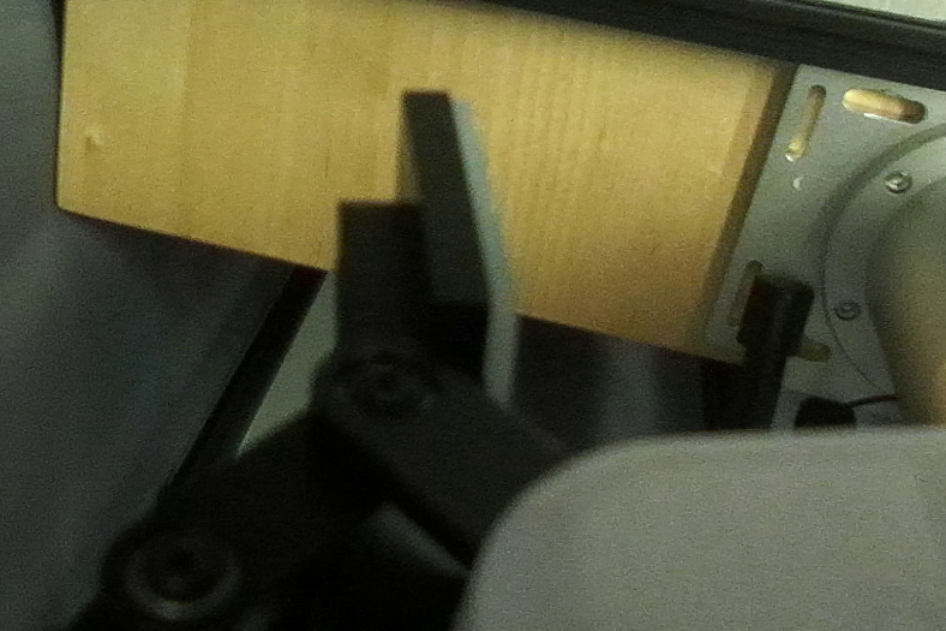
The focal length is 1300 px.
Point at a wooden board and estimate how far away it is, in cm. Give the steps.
Location: (243, 61)
Endpoints: (64, 61), (740, 209)
Apparent size = √((740 - 64)² + (209 - 61)²) = 692 px
Actual size ≈ 28.9 cm
Distance = focal length × actual size / apparent size = 1300 × 28.9 / 692 = 54.3 cm
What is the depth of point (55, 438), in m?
0.624
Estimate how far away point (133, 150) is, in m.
0.575
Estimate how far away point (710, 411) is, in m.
0.555
